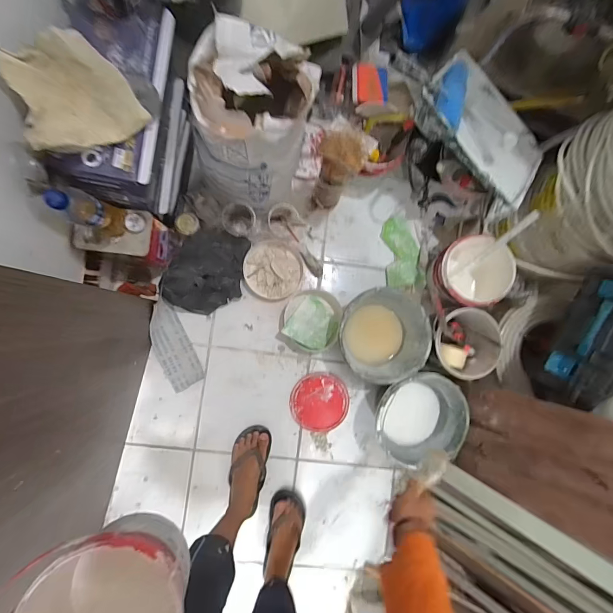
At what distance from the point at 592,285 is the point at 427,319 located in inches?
14.50

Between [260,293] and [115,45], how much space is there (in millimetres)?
643

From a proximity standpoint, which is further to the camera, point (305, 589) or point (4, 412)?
point (305, 589)

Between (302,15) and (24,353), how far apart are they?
100.9 cm

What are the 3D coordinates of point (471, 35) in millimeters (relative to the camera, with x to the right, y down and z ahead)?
(425, -698, 910)

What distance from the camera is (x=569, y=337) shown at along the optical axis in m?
0.83

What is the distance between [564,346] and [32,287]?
1061mm

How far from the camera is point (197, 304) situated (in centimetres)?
100.5

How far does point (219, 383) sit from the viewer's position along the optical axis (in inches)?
41.87

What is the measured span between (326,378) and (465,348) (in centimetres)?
41.7

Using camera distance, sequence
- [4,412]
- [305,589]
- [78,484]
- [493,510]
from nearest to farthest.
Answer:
[4,412], [78,484], [493,510], [305,589]

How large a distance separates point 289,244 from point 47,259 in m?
0.59

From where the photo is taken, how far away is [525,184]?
3.017ft

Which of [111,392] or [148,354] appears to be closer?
[111,392]

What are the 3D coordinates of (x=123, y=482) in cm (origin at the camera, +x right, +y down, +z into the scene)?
(-52.9, 50.6, 101.9)

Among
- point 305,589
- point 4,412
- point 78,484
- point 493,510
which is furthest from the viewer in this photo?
point 305,589

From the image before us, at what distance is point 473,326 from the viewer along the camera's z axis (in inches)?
40.91

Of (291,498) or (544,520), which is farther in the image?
(291,498)

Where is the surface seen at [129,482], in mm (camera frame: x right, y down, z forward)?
(-513, 507, 1020)

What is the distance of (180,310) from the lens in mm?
1058

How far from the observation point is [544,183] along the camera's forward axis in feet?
3.13

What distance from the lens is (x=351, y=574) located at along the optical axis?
1.06 meters

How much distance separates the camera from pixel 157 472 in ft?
3.39
